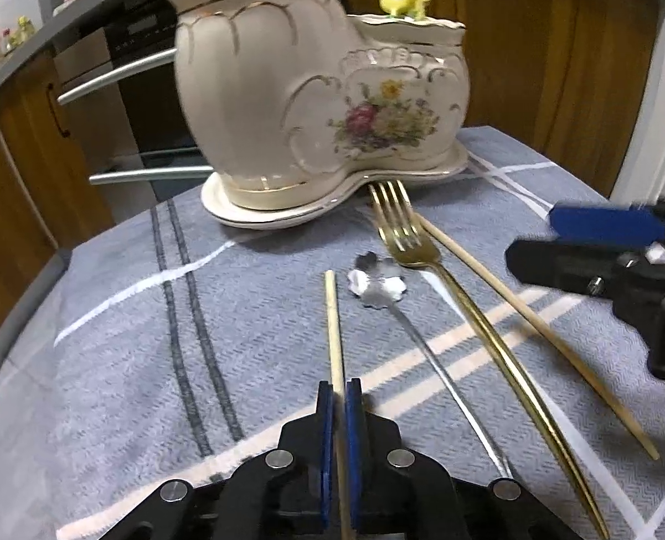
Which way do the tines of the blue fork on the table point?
The fork is gold, not blue; its tines point away, toward the ceramic pot.
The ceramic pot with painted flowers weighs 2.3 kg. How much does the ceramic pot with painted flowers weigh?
The ceramic pot weighs 2.3 kg.
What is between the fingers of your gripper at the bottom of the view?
A thin wooden stick
Which is nearer to us in this shot, the spot at pixel (253,397) or the grey cloth seen at (120,331)?
The spot at pixel (253,397).
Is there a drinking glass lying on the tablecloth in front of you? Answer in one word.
No
